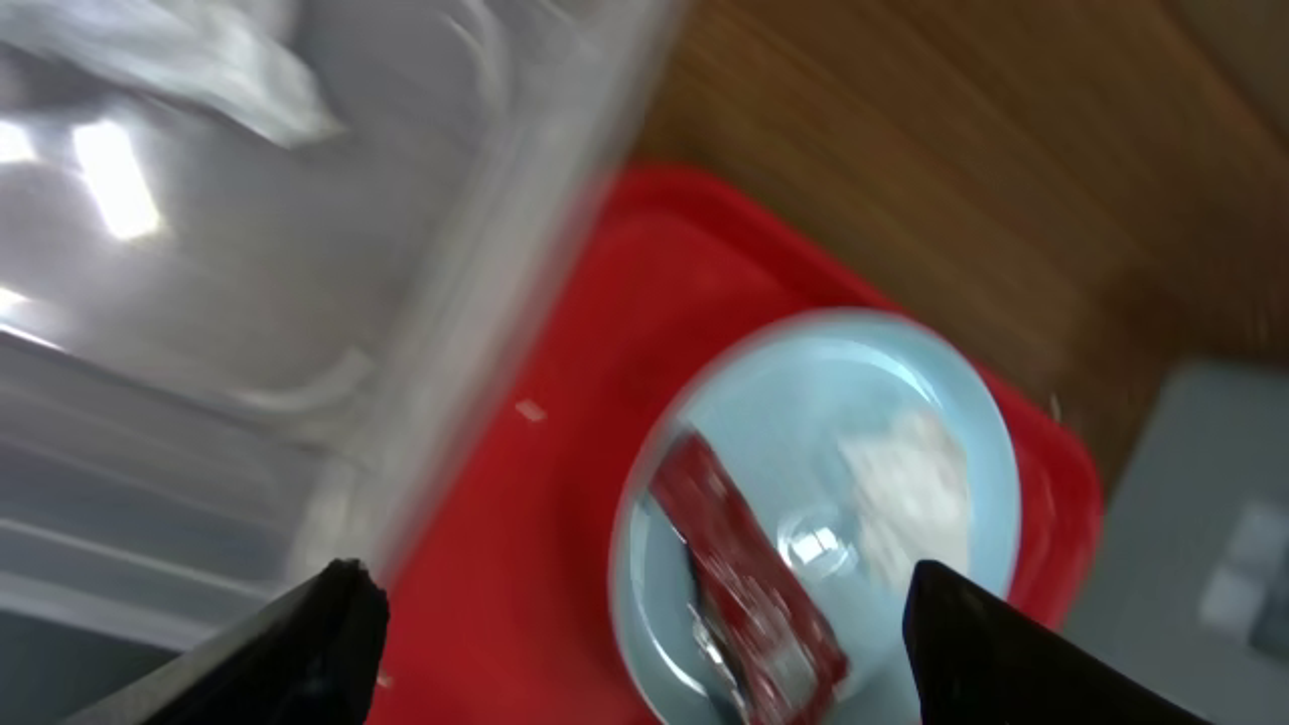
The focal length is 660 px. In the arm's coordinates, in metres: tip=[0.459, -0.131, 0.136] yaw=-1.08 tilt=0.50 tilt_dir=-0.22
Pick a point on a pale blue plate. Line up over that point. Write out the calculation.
Pale blue plate: pixel (816, 381)
Where the gripper would land: (506, 427)
Error right in the picture ≈ 0.125 m
Error up in the picture ≈ 0.013 m
Picture right, in the arm's axes = (cos(yaw), sin(yaw)) = (cos(-1.08), sin(-1.08)) = (0.471, -0.882)
Picture up, in the arm's axes = (-sin(yaw), cos(yaw)) = (0.882, 0.471)
Move = error right × picture right + error up × picture up = 0.125 × (0.471, -0.882) + 0.013 × (0.882, 0.471) = (0.070, -0.104) m
Target = tip + move = (0.459, -0.131) + (0.070, -0.104) = (0.529, -0.235) m
Length of the move = √(0.070² + (-0.104)²) = 0.125 m
Lined up before the move (within 0.02 m)? 0.125 ≥ 0.02, so no
